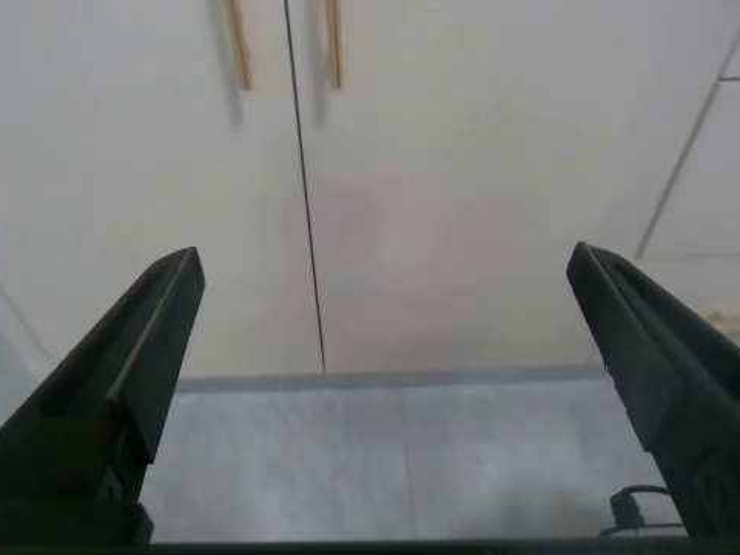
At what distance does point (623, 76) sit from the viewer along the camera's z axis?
0.493 m

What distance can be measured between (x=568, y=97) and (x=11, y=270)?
664mm

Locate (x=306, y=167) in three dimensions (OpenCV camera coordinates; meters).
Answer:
(-0.069, -0.117, 0.535)

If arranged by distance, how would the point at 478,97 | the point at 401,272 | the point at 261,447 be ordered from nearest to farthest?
the point at 478,97, the point at 401,272, the point at 261,447

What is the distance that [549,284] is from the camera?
67.9 centimetres

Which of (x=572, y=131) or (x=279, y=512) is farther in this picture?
(x=279, y=512)

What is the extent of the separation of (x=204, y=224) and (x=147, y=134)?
0.117 metres

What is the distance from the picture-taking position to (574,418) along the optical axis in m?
0.848

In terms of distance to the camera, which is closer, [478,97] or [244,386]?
[478,97]

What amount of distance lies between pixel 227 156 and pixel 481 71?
26.7cm

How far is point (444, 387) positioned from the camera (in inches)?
35.30

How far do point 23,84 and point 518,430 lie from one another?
2.651 feet

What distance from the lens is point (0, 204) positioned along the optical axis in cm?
53.4

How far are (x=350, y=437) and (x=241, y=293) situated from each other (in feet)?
1.076

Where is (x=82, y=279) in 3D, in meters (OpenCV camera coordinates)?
(-0.363, 0.003, 0.615)

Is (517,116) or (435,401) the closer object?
(517,116)

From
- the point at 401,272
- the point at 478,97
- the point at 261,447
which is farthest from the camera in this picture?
the point at 261,447

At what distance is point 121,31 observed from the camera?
429 mm

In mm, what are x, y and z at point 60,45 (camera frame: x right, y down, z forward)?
(-274, -206, 432)

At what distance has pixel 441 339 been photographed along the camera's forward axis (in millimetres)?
748

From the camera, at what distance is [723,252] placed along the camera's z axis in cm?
66.8

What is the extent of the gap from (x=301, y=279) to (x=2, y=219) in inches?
13.68

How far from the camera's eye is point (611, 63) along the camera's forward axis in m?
0.483
